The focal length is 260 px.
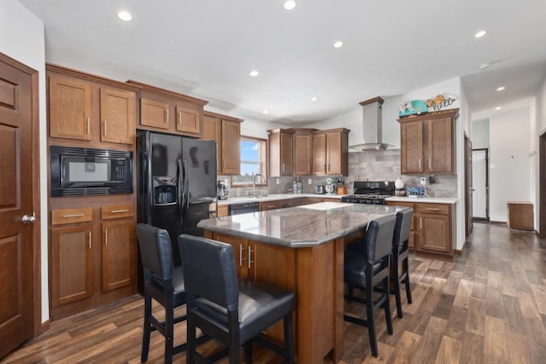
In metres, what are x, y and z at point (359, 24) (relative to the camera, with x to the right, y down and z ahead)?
(0.88, -1.61, 2.71)

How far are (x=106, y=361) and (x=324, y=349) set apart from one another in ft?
4.87

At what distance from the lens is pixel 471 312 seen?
7.96ft

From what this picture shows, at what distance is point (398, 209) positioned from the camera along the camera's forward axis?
2.61m

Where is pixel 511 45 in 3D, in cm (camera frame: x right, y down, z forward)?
(302, -174, 339)

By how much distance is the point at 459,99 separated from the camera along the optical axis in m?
4.34

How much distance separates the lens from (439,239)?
4.02 metres

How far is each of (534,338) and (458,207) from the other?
2.70 meters

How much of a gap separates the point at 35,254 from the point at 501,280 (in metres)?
4.81

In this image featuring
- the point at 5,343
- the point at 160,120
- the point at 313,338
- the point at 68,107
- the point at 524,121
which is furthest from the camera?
the point at 524,121

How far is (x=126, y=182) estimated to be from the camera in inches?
107

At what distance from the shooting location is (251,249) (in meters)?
1.78

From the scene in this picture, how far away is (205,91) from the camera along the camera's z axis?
3.94 meters

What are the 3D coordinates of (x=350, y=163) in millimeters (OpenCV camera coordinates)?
(1682, -407, 5744)

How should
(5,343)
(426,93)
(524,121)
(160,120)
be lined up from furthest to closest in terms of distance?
(524,121) → (426,93) → (160,120) → (5,343)

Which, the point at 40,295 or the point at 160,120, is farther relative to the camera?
the point at 160,120

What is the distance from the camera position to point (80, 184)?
2419 millimetres

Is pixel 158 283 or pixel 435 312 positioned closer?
pixel 158 283

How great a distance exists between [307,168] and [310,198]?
697mm

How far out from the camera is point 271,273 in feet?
5.44

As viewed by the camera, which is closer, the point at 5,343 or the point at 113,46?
the point at 5,343

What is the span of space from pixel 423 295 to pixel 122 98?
380cm

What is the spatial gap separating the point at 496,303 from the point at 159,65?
14.2ft
